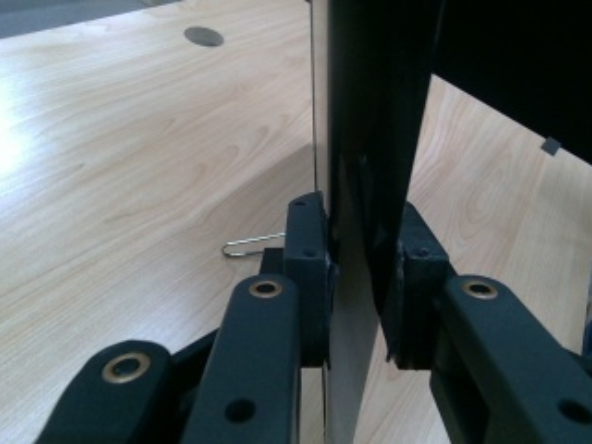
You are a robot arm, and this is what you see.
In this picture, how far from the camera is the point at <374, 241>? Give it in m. 0.079 m
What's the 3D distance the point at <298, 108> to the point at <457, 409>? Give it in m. 0.416 m
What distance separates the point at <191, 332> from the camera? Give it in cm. 25.7 cm
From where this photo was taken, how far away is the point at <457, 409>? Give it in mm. 69 mm
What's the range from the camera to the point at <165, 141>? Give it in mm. 363 mm
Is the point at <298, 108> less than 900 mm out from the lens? Yes
